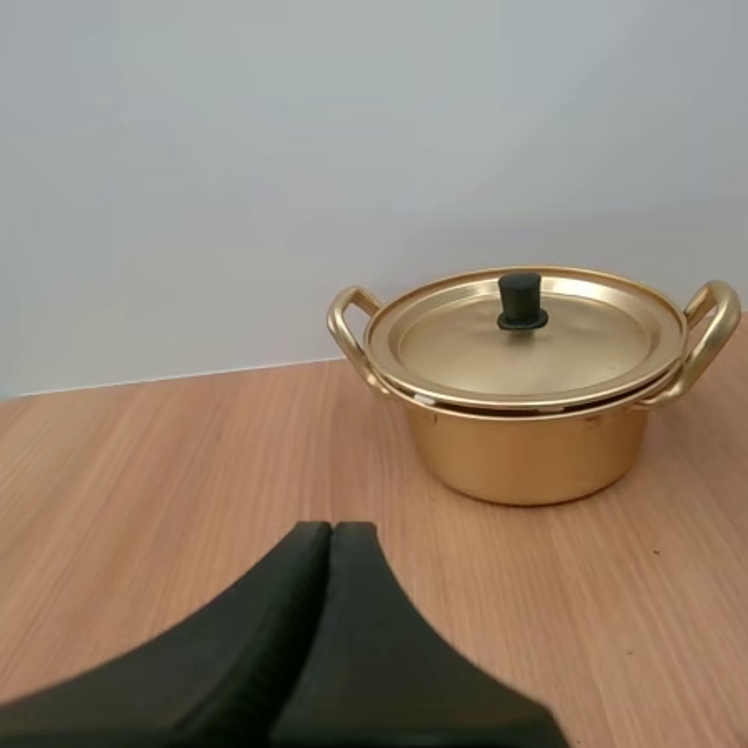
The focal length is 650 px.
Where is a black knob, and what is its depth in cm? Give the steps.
Pixel: (522, 299)
Opposite edges: (522, 272), (522, 330)
Size in the image = 330 - 272 = 58 px
Actual size ~ 3.0 cm
Depth = focal length * actual size / size in the image = 650 * 3.0 / 58 = 33.6 cm
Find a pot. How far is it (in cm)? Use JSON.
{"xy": [527, 447], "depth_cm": 29.8}
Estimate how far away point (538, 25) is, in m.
0.394
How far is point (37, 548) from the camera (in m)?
0.347
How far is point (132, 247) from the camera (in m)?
0.454
